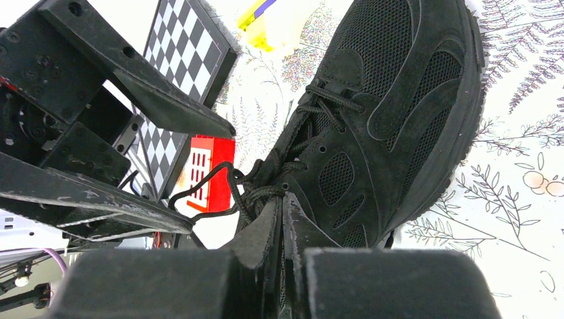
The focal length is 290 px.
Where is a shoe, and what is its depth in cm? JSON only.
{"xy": [372, 145], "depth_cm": 16.1}
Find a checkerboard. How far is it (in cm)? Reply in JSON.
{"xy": [189, 51], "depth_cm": 44.6}
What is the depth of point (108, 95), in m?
0.21
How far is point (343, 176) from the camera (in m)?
0.17
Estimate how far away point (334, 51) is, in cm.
17.6
